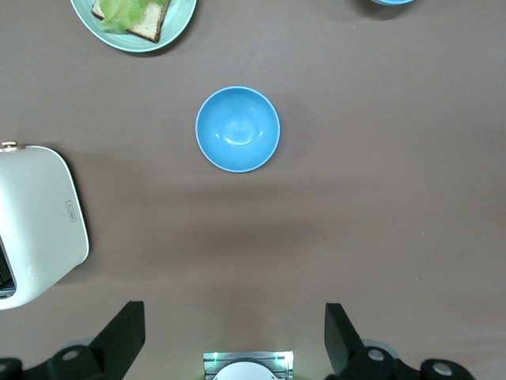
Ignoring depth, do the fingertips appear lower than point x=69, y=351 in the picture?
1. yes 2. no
2. no
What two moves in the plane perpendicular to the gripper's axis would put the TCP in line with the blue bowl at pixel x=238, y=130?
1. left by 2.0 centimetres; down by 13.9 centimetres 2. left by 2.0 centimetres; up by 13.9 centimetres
2. left by 2.0 centimetres; up by 13.9 centimetres
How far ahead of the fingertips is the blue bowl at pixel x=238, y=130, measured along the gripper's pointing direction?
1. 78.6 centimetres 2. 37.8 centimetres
2. 37.8 centimetres
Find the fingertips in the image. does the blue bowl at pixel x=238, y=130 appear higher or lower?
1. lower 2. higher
2. higher
